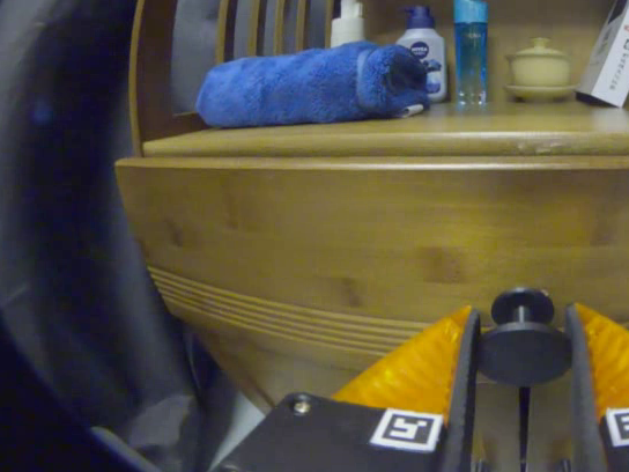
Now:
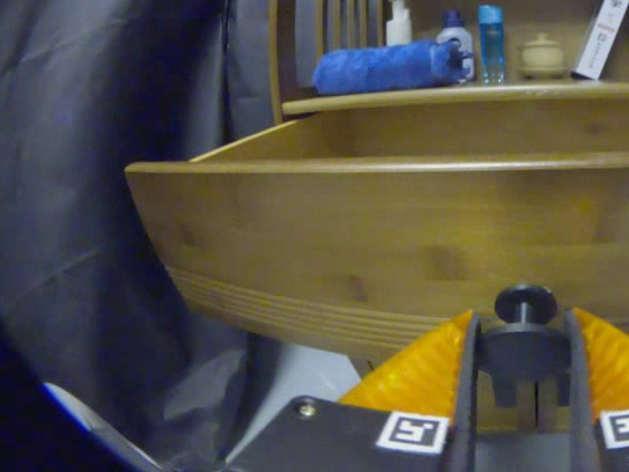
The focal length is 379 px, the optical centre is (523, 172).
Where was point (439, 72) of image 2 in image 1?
[370, 94]
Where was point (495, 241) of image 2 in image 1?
moved
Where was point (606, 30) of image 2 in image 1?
out of view
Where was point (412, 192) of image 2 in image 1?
moved
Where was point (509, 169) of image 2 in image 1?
moved
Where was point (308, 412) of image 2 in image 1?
on the gripper
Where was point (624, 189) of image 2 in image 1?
moved
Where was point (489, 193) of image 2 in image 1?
moved
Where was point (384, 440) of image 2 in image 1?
on the gripper
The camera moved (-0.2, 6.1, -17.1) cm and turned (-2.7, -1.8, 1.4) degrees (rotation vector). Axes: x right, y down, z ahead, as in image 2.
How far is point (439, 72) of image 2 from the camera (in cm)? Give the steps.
Same point in image 1: (370, 94)
Lens distortion: too large to triangulate
Estimated depth ≈ 40.1 cm
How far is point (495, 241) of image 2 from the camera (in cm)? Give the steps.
Same point in image 1: it moved, so can't triangulate
Estimated depth ≈ 15.6 cm
